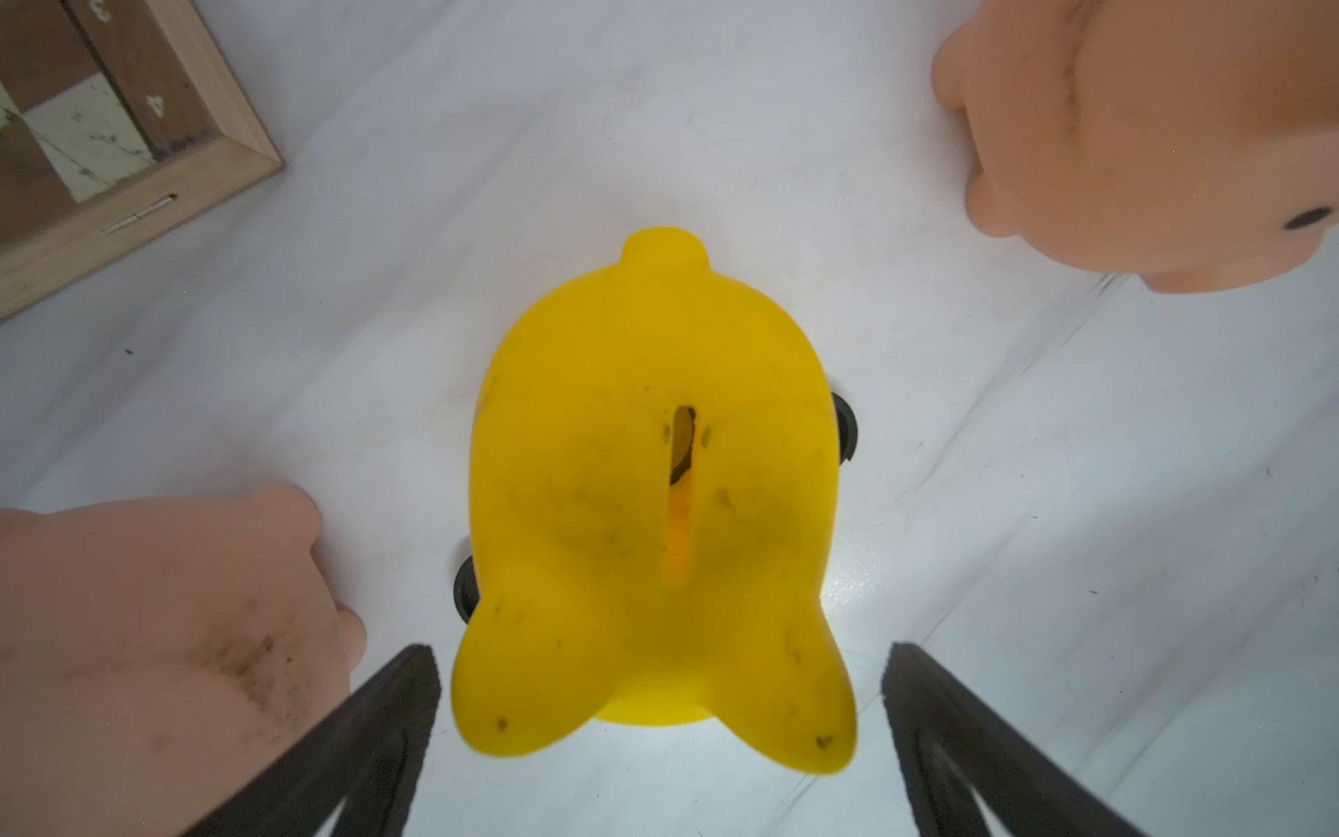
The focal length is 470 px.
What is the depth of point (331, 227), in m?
0.17
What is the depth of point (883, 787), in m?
0.22
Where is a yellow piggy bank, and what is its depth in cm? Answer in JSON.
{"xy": [653, 508], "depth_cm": 8.7}
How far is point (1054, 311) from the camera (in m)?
0.19
